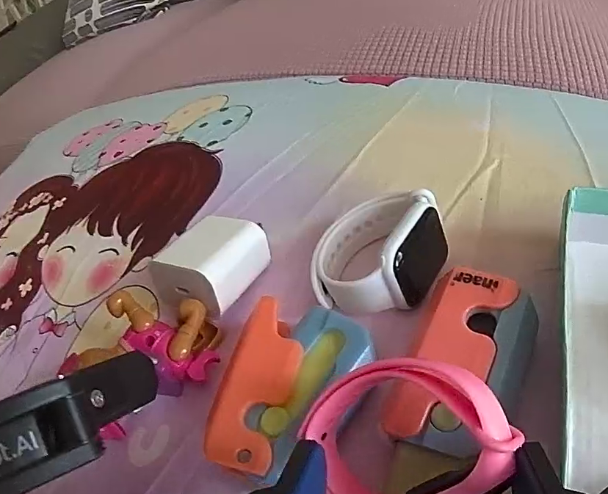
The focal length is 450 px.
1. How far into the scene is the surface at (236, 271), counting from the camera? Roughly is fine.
From the viewpoint of this photo, the surface at (236, 271) is 20 centimeters away.
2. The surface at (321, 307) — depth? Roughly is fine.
From the viewpoint of this photo, the surface at (321, 307) is 18 centimeters away.
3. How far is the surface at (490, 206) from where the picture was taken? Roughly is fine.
The surface at (490, 206) has a depth from the camera of 21 centimeters.
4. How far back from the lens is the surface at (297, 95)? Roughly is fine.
The camera depth at the surface at (297, 95) is 35 centimeters.
